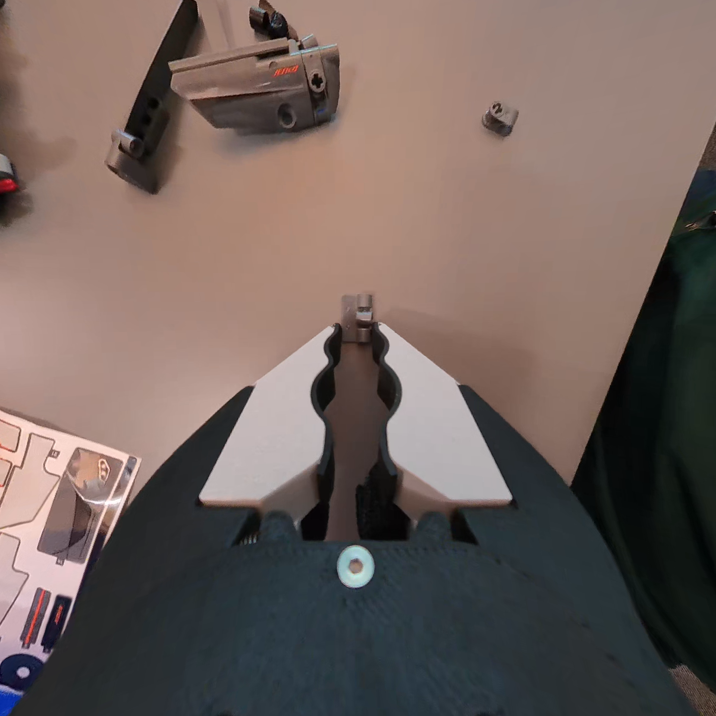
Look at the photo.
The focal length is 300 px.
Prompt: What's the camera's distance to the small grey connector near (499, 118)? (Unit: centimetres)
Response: 14.3

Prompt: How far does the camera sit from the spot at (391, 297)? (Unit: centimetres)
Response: 15.5

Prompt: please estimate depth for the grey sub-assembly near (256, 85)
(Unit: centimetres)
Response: 12.5

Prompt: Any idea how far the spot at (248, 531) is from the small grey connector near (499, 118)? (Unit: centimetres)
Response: 19.2

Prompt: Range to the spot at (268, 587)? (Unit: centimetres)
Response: 4.7

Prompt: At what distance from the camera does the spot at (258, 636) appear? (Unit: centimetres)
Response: 4.2

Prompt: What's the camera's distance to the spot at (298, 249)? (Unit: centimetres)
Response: 15.1

